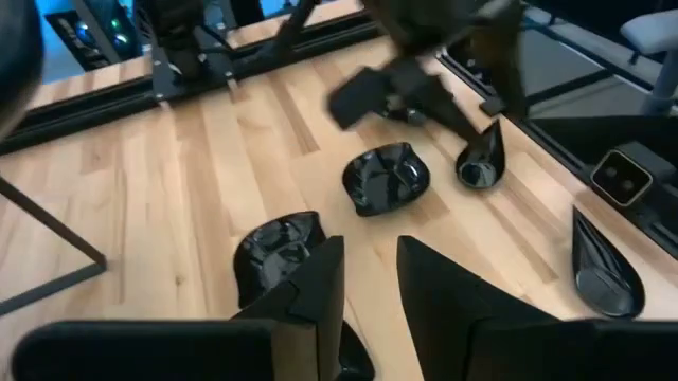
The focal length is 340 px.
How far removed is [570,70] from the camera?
1.881 meters

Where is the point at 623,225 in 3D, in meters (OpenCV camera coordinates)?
(0.268, 0.030, 0.323)

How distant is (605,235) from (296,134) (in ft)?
1.173

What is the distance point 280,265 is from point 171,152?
262 millimetres

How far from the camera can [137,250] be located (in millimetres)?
367

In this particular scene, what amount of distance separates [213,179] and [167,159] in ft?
0.282

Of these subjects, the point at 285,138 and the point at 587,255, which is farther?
the point at 285,138

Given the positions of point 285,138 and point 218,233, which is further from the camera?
point 285,138

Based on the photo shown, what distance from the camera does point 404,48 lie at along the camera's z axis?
230 mm

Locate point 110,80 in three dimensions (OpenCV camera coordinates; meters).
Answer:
(-0.407, -0.200, 0.600)

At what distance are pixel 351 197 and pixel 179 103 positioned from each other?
0.352 meters

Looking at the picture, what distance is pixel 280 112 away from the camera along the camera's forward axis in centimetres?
49.3

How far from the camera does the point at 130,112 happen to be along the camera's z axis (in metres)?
0.526

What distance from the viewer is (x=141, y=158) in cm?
46.3

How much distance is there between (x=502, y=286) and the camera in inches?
11.82

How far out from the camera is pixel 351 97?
22.1 cm

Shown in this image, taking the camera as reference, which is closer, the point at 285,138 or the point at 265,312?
the point at 265,312
